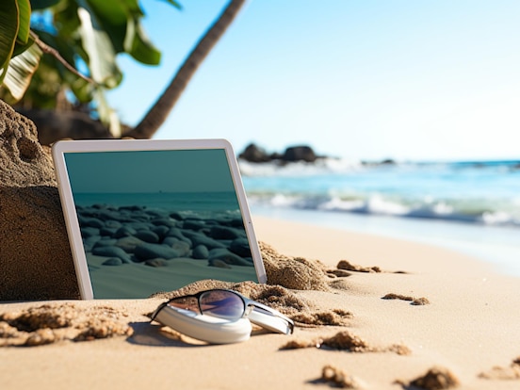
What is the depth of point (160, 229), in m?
1.194
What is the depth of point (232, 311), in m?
0.961
